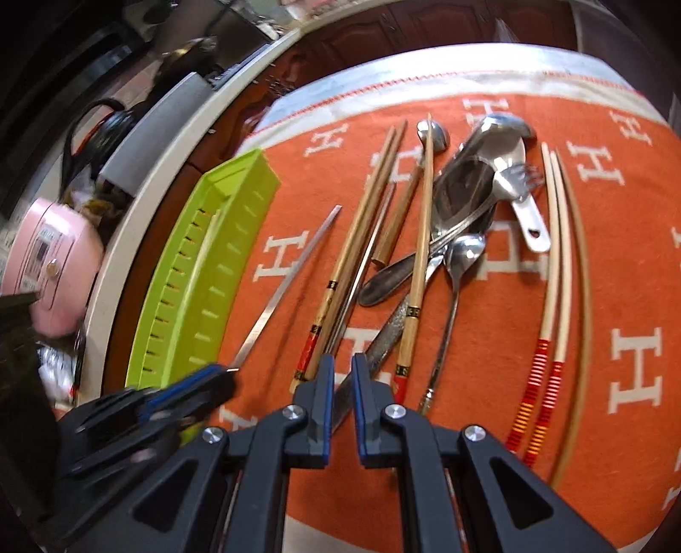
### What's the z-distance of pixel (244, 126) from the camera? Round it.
The camera is 19 in from pixel (244, 126).

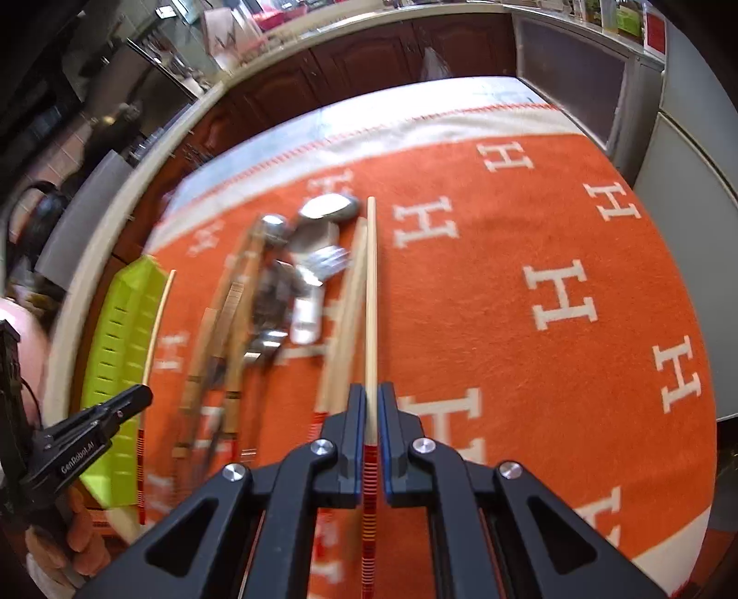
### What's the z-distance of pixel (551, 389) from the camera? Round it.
The camera is 5 in from pixel (551, 389).

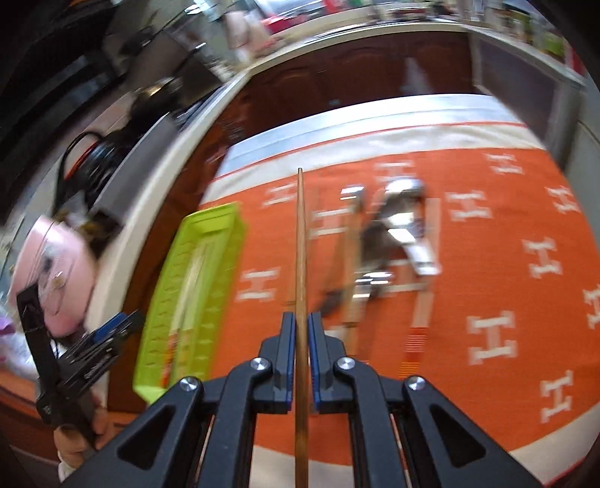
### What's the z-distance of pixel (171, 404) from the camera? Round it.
The camera is 2 in from pixel (171, 404).

